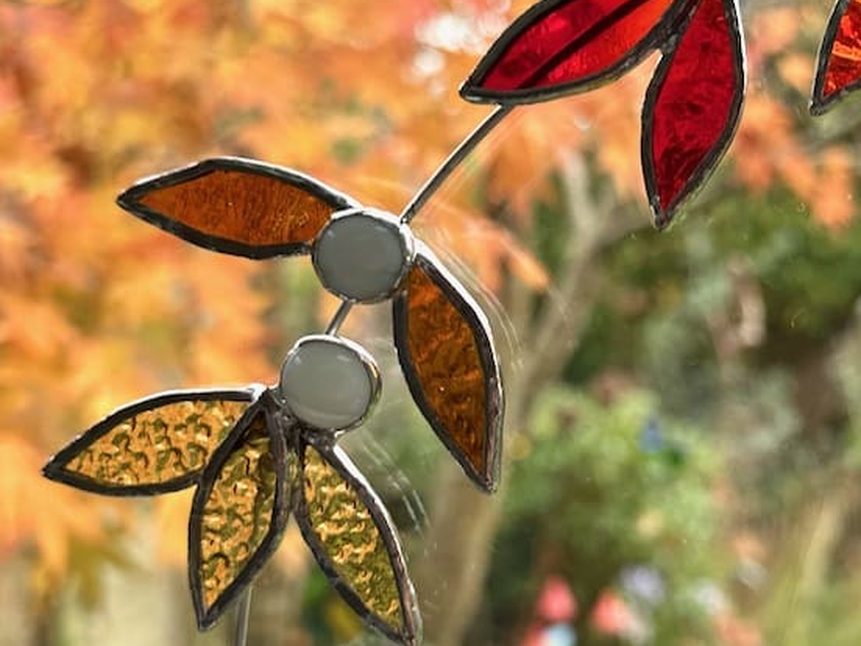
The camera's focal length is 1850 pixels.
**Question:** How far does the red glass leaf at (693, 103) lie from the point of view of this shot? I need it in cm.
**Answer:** roughly 31.7 centimetres

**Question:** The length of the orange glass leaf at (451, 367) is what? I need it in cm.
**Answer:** roughly 4.2 centimetres

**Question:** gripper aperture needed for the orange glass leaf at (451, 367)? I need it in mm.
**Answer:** roughly 16 millimetres

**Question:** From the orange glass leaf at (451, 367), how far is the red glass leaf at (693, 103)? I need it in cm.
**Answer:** roughly 6.2 centimetres

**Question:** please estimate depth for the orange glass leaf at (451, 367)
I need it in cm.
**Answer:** roughly 31.8 centimetres

